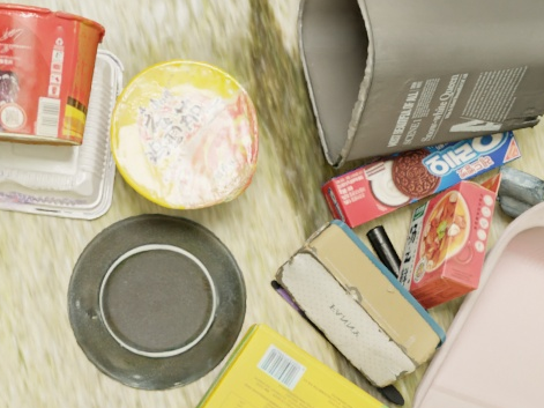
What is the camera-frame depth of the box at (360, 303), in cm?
106.6
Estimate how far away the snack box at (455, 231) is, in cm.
107.1
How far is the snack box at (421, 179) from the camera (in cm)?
111.2
